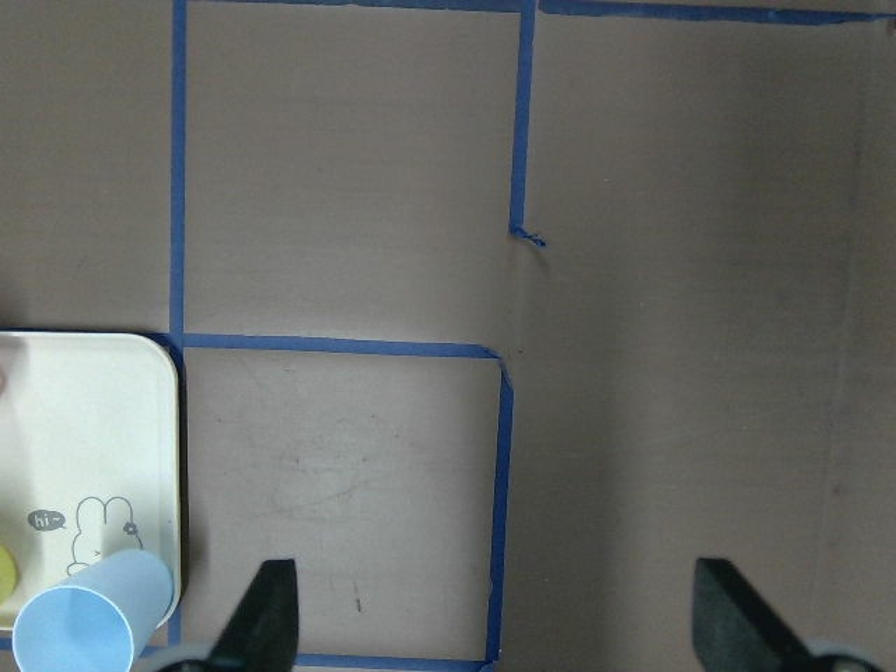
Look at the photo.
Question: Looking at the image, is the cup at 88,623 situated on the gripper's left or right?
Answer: Left

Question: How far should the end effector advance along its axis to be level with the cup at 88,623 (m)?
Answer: 0.278 metres

